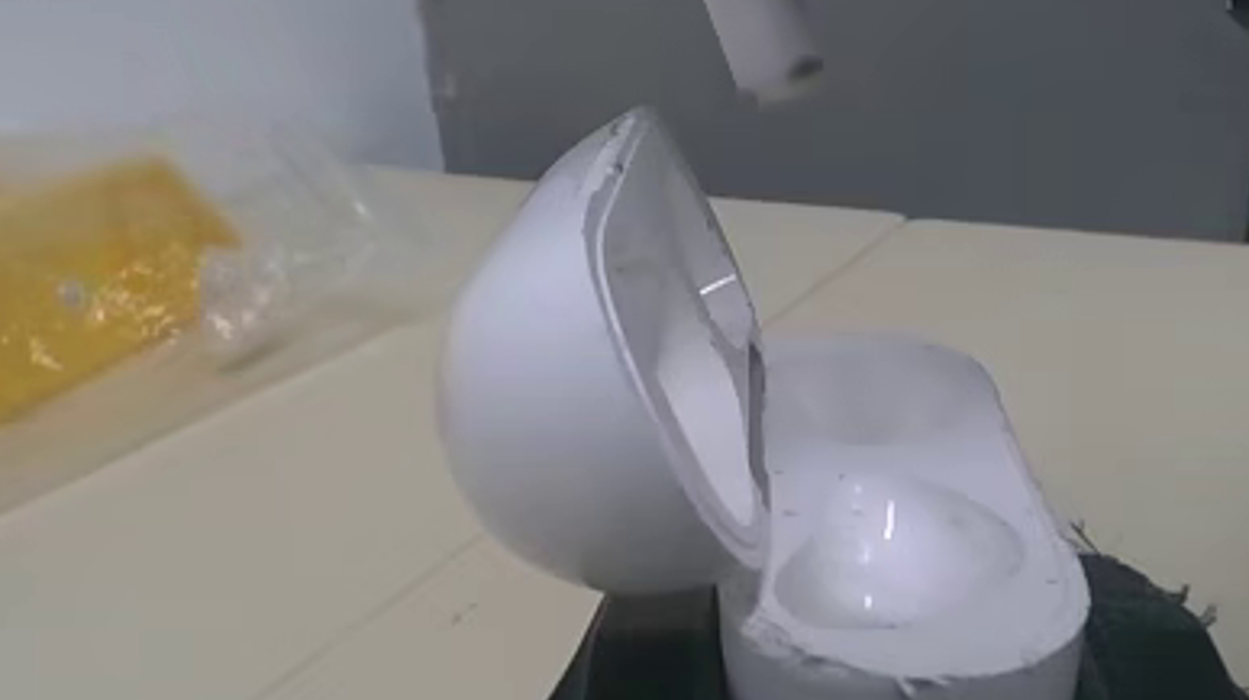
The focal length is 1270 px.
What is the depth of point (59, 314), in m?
0.503
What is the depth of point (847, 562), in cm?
7.1
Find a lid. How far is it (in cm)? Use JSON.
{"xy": [601, 369], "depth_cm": 6.6}
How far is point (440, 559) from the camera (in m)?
0.361
